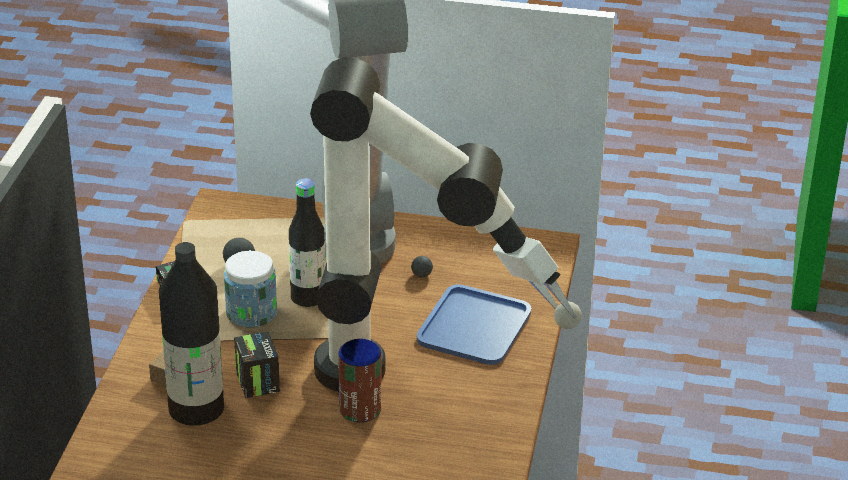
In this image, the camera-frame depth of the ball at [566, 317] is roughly 2.96 m.
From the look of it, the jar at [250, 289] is 3.14 m from the camera.
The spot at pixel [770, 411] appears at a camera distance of 4.37 m.
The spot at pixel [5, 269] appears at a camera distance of 3.30 m.
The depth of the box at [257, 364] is 3.01 m.
